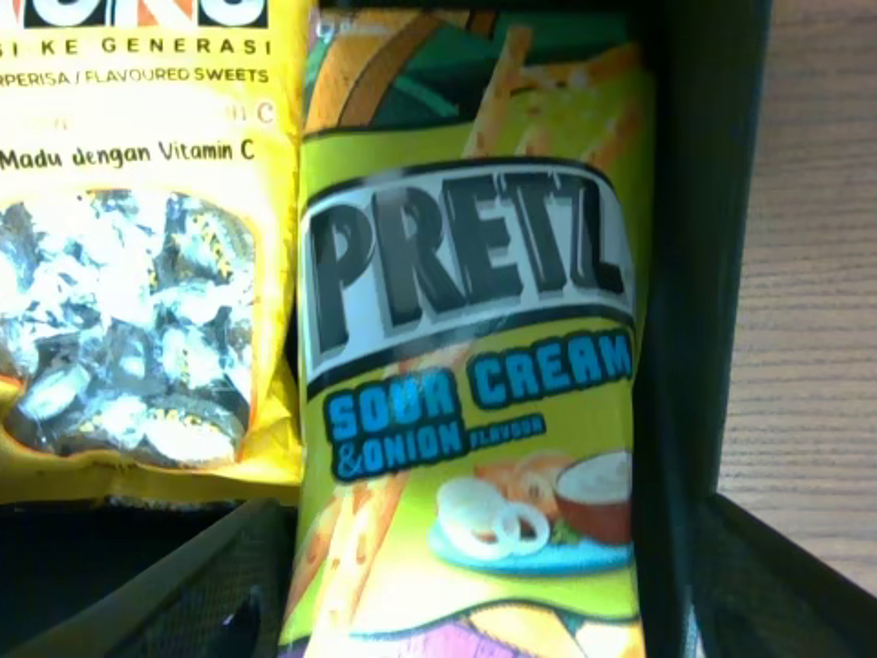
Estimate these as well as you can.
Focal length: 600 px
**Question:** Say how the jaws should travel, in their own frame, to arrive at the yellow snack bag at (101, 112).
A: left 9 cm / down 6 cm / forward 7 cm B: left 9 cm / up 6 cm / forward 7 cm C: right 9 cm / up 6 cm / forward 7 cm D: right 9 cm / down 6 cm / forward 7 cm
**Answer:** B: left 9 cm / up 6 cm / forward 7 cm

